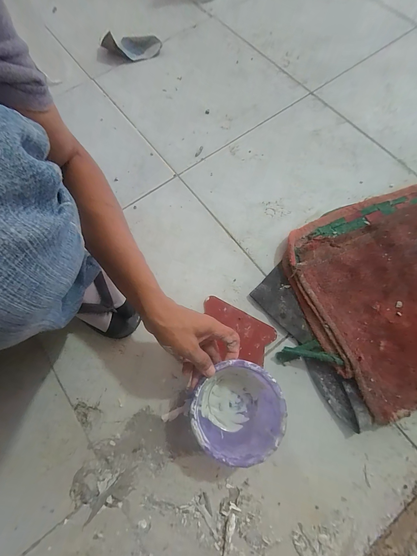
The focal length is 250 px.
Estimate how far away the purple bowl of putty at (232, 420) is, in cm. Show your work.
Endpoints: (239, 359), (239, 468)
Physical span ≈ 16.0 cm
Span in pixels = 468 − 359 = 109 px
Distance = focal length × physical span / span in pixels = 250 × 16.0 / 109 = 36.7 cm
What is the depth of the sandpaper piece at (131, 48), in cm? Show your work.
Endpoints: (100, 45), (160, 50)
Physical span ≈ 16.1 cm
Span in pixels = √((160 − 100)² + (50 − 45)²) = 60 px
Distance = focal length × physical span / span in pixels = 250 × 16.1 / 60 = 67.1 cm
